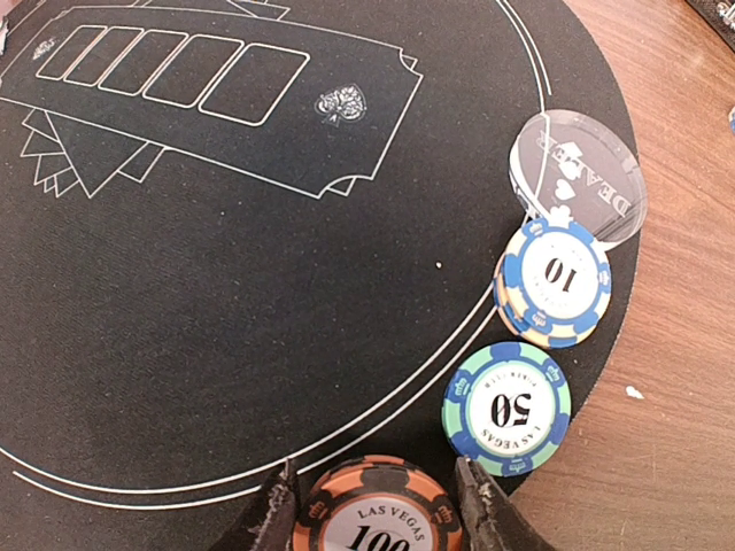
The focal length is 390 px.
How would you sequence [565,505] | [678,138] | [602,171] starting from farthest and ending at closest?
[678,138] > [602,171] > [565,505]

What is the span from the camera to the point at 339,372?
11.4cm

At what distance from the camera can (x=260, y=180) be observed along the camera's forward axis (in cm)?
13.3

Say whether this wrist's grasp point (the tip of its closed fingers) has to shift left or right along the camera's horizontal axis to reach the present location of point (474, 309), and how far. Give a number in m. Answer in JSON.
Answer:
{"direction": "right", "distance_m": 0.031}

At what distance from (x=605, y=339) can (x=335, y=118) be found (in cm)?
12.9

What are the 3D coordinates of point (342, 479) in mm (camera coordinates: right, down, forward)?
(-7, 47, 81)

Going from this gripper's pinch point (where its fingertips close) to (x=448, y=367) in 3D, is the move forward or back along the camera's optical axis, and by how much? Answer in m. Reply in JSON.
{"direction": "forward", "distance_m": 0.024}

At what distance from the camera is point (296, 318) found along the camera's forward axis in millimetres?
119

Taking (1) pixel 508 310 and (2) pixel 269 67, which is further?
(2) pixel 269 67

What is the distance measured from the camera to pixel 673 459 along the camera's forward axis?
4.26 inches

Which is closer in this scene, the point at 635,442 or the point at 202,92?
the point at 635,442

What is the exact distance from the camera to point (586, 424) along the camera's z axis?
113 mm

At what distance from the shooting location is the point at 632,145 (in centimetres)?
14.8

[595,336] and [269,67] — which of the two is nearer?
[595,336]

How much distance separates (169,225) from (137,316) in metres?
0.034

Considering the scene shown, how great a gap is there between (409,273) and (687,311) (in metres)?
0.122

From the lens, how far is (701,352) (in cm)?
12.1

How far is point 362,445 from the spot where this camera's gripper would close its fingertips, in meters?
0.017

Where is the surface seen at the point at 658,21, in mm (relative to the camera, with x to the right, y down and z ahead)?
(216, -190, 196)

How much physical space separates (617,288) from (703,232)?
7.3cm

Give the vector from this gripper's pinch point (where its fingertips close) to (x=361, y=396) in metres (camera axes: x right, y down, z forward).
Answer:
(-0.005, -0.018, 0.020)

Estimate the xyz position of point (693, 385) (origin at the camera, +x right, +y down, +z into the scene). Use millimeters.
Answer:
(131, 46, 117)

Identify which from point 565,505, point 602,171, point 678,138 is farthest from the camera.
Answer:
point 678,138

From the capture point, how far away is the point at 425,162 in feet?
0.452

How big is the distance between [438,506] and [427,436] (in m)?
0.031

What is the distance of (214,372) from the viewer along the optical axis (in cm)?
11.2

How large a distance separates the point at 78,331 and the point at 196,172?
0.075 metres
